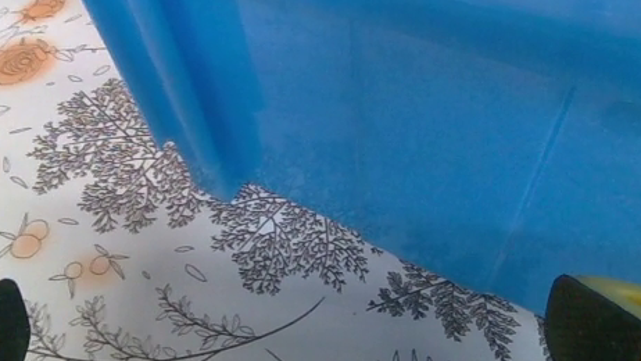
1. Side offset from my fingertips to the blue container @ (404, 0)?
Right by 1.7cm.
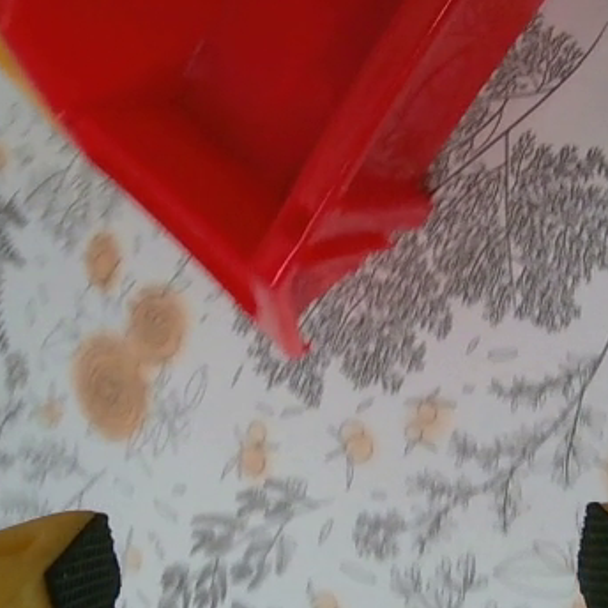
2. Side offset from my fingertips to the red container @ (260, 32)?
Left by 2.7cm.
